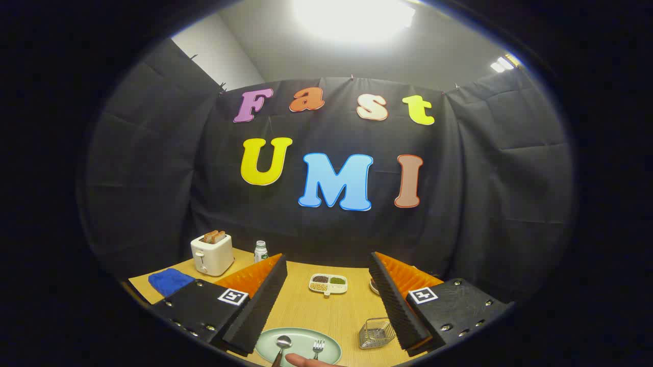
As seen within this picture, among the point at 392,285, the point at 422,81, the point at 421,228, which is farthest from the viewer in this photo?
the point at 422,81

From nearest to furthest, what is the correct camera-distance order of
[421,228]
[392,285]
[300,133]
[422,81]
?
1. [392,285]
2. [421,228]
3. [300,133]
4. [422,81]

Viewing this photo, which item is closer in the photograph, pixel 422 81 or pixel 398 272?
pixel 398 272

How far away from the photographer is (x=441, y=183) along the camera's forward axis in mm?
683

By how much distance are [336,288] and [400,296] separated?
0.60 metres

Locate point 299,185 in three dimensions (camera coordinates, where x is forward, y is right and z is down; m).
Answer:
(0.787, -0.150, -0.024)

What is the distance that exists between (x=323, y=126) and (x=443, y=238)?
0.89 m

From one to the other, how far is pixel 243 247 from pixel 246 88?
1227mm

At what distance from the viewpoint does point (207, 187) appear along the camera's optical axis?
2.819 ft

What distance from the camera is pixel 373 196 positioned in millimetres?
746

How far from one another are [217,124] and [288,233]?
0.96 meters

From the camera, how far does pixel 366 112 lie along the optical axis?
766mm

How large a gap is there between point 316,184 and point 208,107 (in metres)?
1.12

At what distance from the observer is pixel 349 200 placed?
75.4cm

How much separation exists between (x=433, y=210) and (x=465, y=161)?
34.1 centimetres

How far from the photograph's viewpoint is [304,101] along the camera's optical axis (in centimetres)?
80.9

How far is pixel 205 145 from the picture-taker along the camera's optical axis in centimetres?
87.7

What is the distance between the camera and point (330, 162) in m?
0.77

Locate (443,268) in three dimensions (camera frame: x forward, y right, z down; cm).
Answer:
(65.6, 61.2, 48.6)

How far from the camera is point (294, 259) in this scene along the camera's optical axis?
0.78m

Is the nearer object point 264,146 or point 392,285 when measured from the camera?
point 392,285

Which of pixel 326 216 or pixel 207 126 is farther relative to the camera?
pixel 207 126

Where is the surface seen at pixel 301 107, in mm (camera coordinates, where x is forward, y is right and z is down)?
(809, -160, -525)
